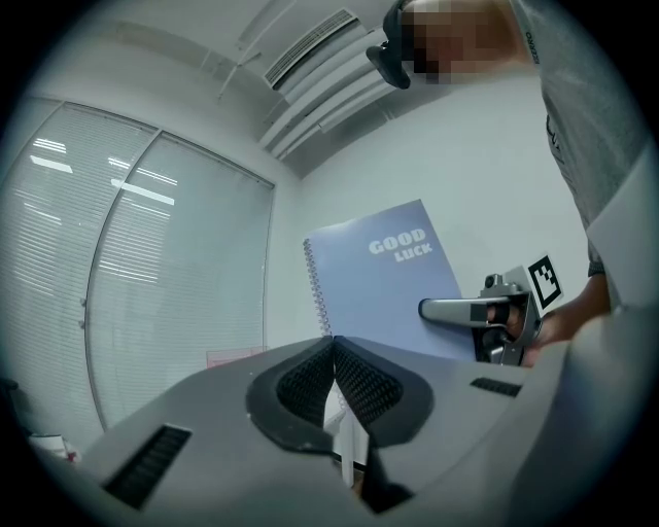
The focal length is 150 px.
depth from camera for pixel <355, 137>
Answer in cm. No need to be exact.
124

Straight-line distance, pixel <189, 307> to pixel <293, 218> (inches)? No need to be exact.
43

